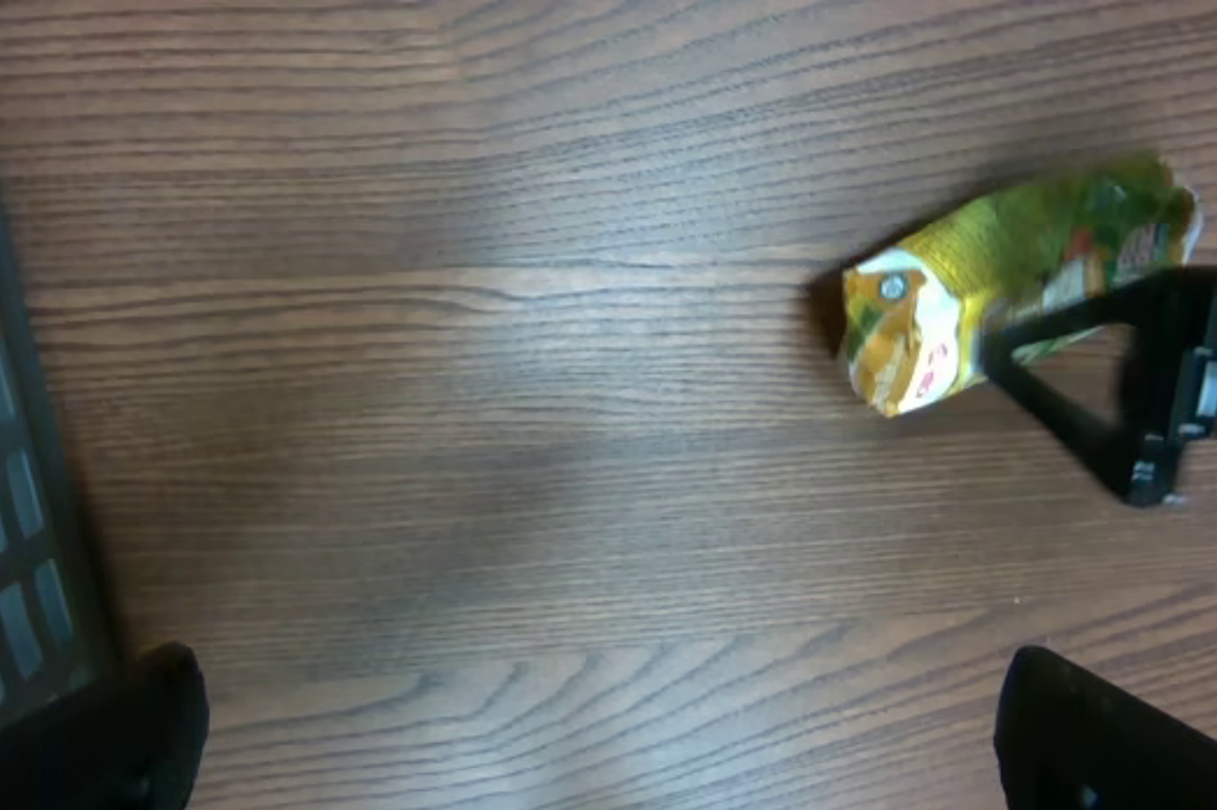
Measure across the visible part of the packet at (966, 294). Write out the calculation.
True size ≈ 13.9 cm
Edges: (848, 361), (1174, 177)
Apparent size = sqrt((1174 - 848)^2 + (361 - 177)^2) = 374 px
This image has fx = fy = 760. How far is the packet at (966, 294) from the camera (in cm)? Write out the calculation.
Depth = focal length * true size / apparent size = 760 * 13.9 / 374 = 28.2 cm
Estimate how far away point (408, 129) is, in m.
0.28
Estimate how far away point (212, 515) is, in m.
0.29
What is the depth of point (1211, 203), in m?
0.33
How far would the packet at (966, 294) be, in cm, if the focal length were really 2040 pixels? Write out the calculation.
Depth = focal length * true size / apparent size = 2040 * 13.9 / 374 = 75.8 cm
